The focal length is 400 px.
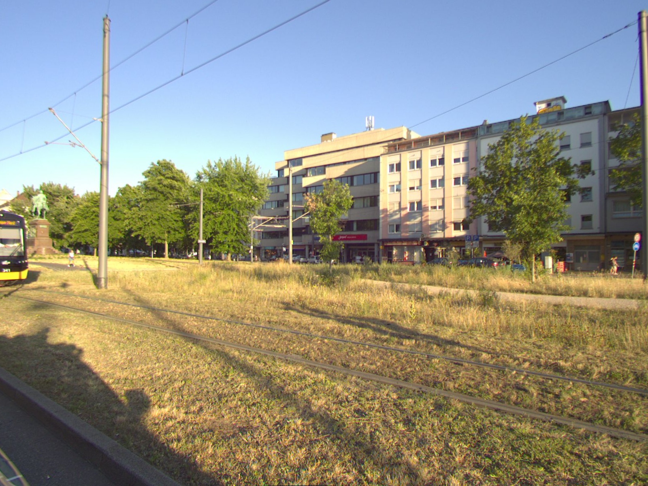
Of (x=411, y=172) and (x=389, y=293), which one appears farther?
(x=411, y=172)

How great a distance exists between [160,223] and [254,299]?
56813 millimetres

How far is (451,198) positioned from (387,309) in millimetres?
46704

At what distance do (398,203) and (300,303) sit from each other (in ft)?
165

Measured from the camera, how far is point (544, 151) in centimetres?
3632

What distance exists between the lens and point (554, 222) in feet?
54.9

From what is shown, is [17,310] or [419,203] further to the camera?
[419,203]

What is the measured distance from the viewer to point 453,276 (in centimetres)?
2064

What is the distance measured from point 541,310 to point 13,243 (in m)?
22.7

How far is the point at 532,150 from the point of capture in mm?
41348

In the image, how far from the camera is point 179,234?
67.3 meters

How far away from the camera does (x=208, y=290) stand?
17.1 m

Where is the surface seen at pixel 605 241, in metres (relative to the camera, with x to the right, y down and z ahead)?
(29.79, -0.10, 44.61)

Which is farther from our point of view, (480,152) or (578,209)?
(480,152)

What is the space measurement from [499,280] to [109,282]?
60.7 feet

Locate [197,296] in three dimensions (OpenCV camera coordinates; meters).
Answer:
(-4.48, 1.84, 14.05)

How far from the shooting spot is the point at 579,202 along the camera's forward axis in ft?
152

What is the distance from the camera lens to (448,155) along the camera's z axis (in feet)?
182

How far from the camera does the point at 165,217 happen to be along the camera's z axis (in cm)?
6341

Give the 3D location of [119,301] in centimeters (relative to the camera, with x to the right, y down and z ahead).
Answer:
(-685, 189, 1317)

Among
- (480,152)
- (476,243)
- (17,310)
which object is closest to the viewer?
(17,310)

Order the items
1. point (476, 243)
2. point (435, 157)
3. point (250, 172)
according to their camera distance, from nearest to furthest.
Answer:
point (476, 243) → point (435, 157) → point (250, 172)

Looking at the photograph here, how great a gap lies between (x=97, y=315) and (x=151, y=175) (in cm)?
5997
